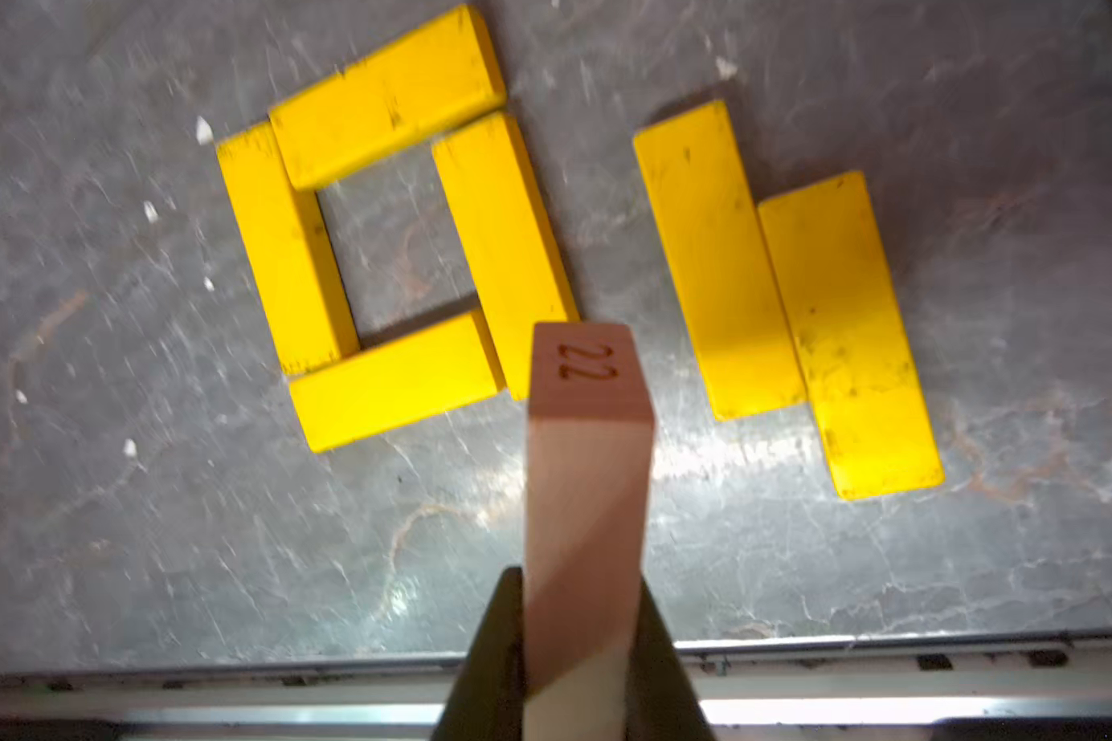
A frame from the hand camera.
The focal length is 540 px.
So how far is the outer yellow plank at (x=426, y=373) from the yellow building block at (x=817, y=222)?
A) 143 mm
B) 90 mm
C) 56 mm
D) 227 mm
A) 143 mm

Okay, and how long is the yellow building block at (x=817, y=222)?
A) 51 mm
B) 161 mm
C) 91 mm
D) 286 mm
C) 91 mm

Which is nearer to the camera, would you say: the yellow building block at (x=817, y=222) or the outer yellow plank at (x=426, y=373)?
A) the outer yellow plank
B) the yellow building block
B) the yellow building block

